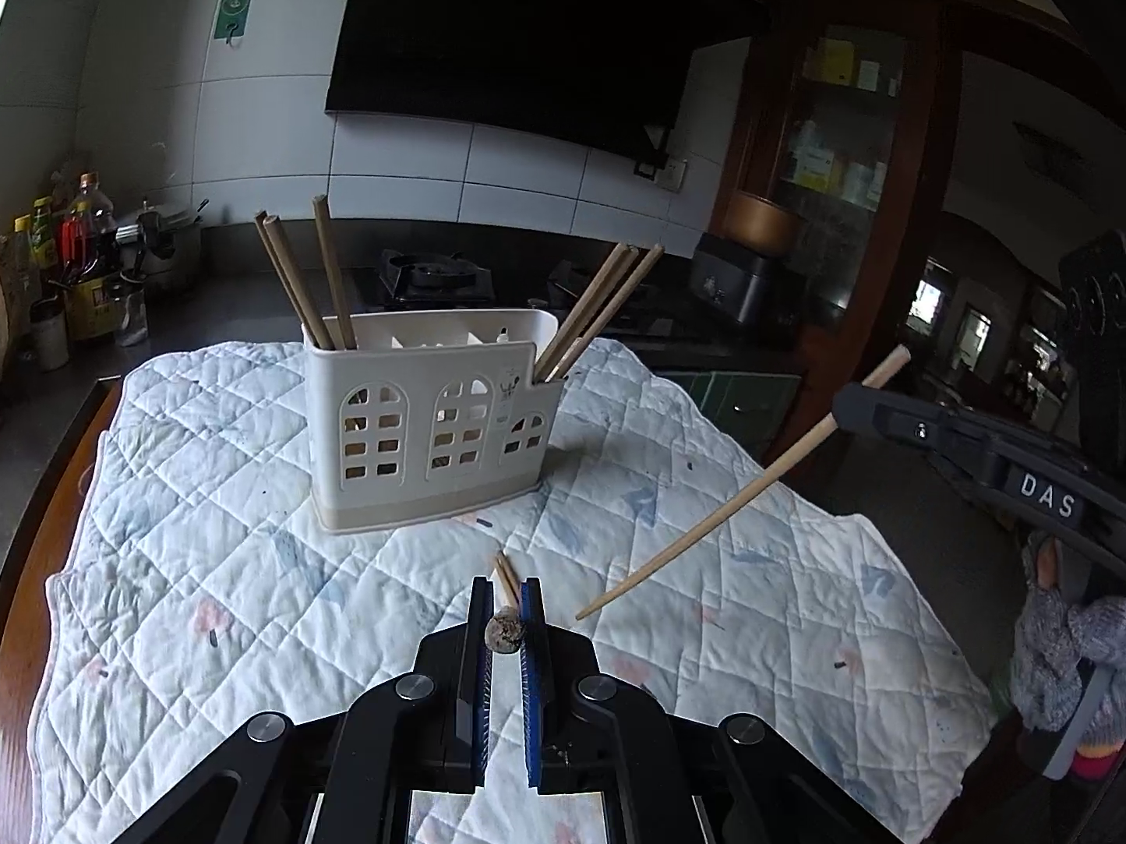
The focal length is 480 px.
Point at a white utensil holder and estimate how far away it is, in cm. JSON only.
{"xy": [426, 422], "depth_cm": 31.1}
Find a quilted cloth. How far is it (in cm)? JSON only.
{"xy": [201, 602], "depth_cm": 25.8}
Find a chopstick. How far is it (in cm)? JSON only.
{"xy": [336, 289], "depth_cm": 22.3}
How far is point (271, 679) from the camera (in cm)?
23.0
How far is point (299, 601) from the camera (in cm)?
27.9
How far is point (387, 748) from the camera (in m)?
0.063
